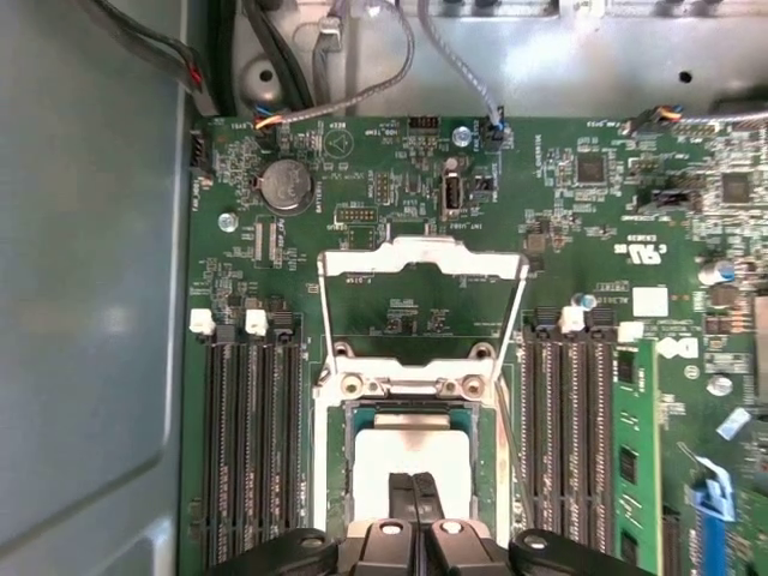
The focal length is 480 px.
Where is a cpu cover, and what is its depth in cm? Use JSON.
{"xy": [420, 252], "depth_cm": 13.3}
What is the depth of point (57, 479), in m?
0.121
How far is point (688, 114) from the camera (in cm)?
20.5
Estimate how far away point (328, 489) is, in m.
0.183
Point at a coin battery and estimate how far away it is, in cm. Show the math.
Location: (286, 185)
Opposite edges: (270, 163), (305, 209)
Size in pixels = √((305 − 270)² + (209 − 163)²) = 58 px
Physical size ≈ 2.2 cm
Depth = focal length × physical size / size in pixels = 480 × 2.2 / 58 = 18.2 cm
